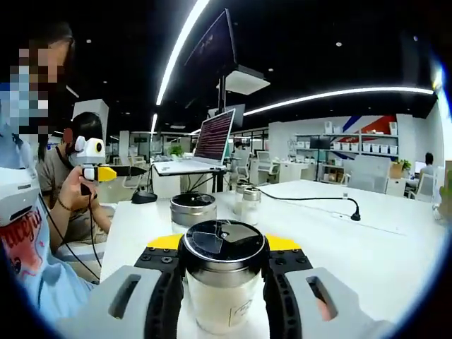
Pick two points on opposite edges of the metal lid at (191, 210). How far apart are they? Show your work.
Actual size ≈ 5.1 cm
Opposite edges: (170, 212), (216, 208)
Size in the image = √((216 - 170)² + (212 - 208)²) = 46 px
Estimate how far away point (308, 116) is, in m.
4.500
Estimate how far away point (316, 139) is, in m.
3.332
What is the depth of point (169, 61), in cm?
192.9
